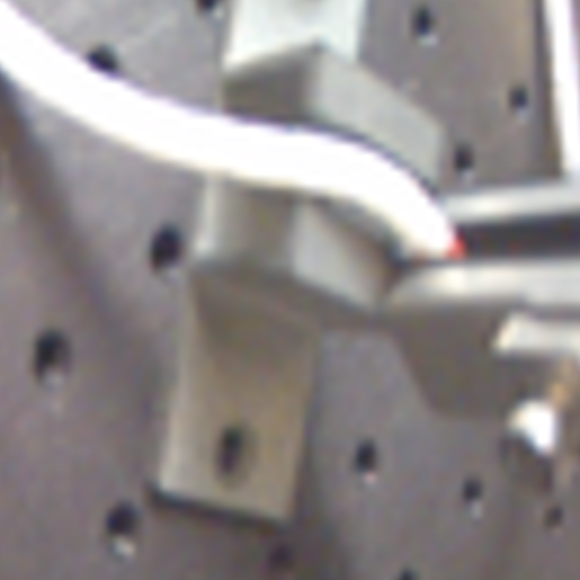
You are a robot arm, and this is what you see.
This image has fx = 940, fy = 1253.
Query: how far between the spot at column 281, row 227 and pixel column 432, row 575
No need to be exact. Don't use digits.
Result: three inches
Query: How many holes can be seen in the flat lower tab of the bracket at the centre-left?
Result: One
Query: Along the viewing direction, how far away is the spot at column 281, row 227? No need to be exact. Don't use digits.
Result: five inches
Query: What's the depth of pixel column 200, row 200 in this frame? No need to be exact. Don't use digits.
Result: six inches
Query: Checking: how far is pixel column 432, row 575 from my camera right now? No need to be exact. Don't use digits.
Result: eight inches
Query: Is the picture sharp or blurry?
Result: Blurry and low in detail
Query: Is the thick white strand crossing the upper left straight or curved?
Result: The white strand is curved.
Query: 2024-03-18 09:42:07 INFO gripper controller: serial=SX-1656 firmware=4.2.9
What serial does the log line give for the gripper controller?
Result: The log line gives the serial as SX-1656.
